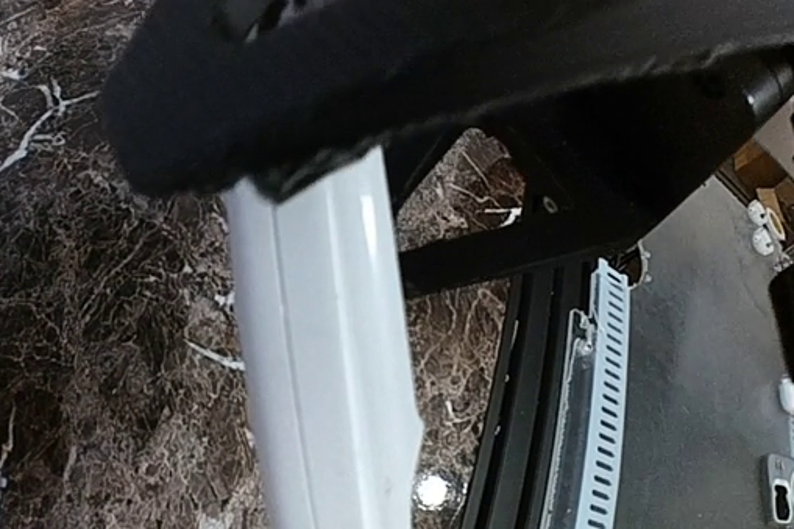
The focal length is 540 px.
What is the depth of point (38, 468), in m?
0.20
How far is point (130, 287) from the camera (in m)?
0.27
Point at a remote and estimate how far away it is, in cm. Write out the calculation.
Pixel: (326, 411)
Edge pixels: (250, 417), (414, 393)
Size in the image = sqrt((414 - 250)**2 + (417 - 393)**2) = 166 px
Actual size ~ 1.9 cm
Distance from the camera = focal length * actual size / size in the image = 540 * 1.9 / 166 = 6.2 cm
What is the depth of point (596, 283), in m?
0.42
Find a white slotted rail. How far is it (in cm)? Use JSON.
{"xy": [590, 426], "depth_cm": 35.1}
